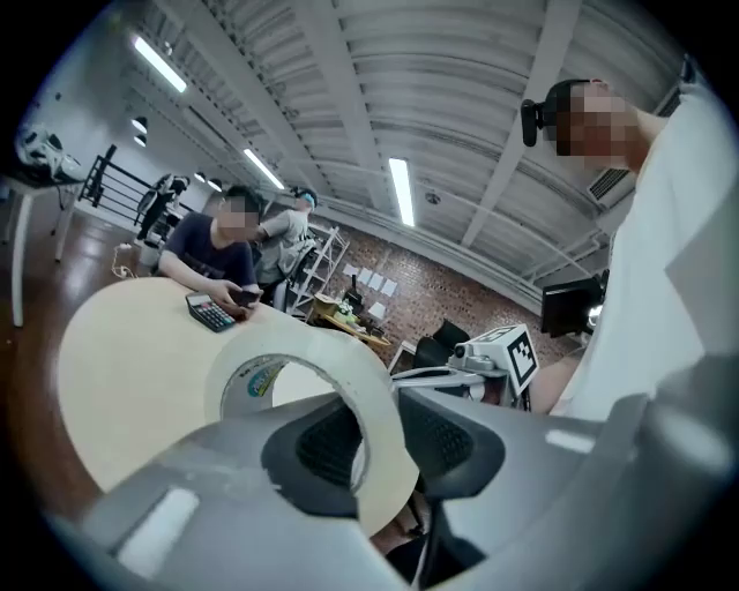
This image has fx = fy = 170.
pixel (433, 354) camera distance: 1.02 m.
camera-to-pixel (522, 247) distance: 2.05 m.
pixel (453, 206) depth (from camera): 2.17 m.
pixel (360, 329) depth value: 1.92 m.
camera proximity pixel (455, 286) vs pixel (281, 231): Pixel (281, 231).
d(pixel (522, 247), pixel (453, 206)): 1.21 m.
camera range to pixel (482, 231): 2.29 m.
